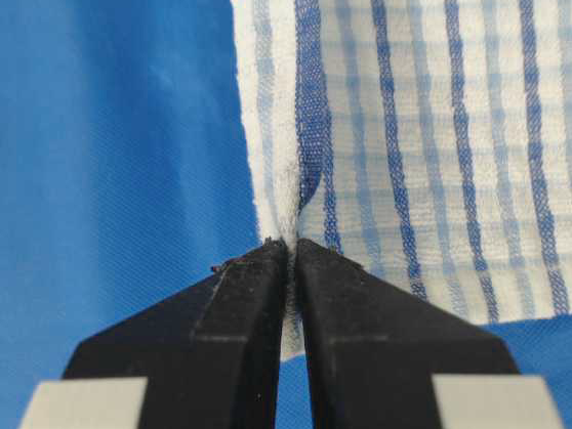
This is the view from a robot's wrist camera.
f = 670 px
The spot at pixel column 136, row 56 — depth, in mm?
roughly 230 millimetres
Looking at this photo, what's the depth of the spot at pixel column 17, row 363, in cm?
roughly 22.9 centimetres
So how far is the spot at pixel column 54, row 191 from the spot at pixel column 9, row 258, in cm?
roughly 2.8 centimetres
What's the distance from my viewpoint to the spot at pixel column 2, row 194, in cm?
roughly 22.9 centimetres
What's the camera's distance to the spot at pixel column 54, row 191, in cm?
roughly 22.9 centimetres
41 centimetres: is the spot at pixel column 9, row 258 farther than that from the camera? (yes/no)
no
